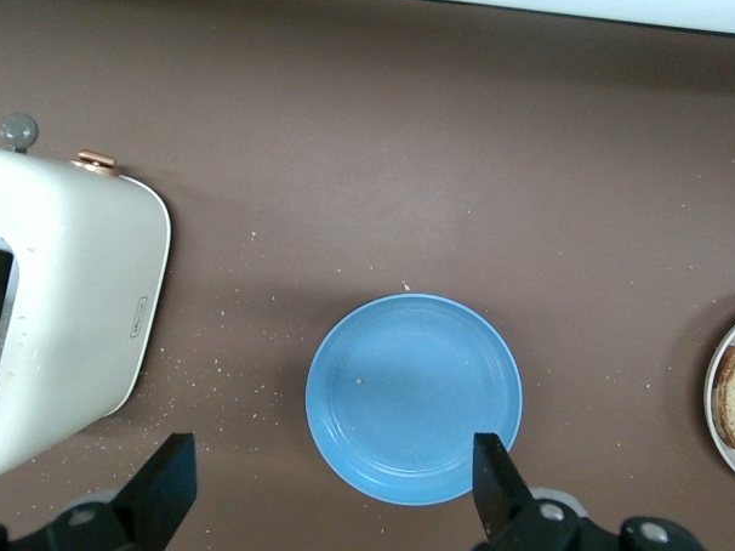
Question: Which is it in the photo: is the blue plate at <411, 375> to the left or to the right of the white toaster?
Answer: right

Question: From the camera's view, to reach the white toaster, which way must the bread slice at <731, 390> travel horizontally?
Answer: left

Question: Up or down in the image: which way must the bread slice move to reach the white toaster?
Answer: up

Question: To reach the white toaster in this image, which way should the blue plate at <411, 375> go vertically?
Answer: up

